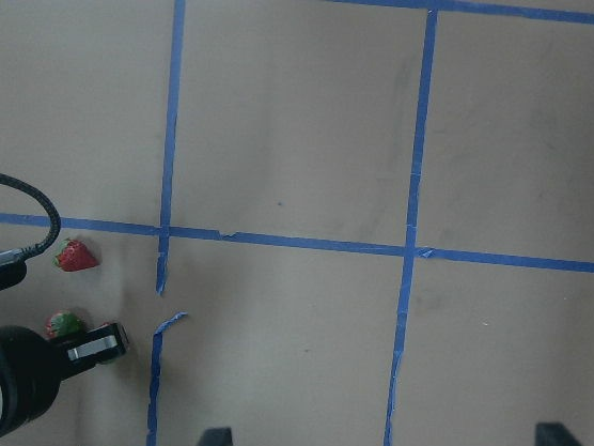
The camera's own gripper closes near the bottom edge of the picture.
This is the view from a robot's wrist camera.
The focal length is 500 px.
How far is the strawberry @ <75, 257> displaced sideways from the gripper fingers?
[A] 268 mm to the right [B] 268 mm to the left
[B]
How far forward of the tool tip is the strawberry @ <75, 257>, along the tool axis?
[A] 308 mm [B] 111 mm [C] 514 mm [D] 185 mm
[A]
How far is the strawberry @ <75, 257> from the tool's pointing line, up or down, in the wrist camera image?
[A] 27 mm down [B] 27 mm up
[B]
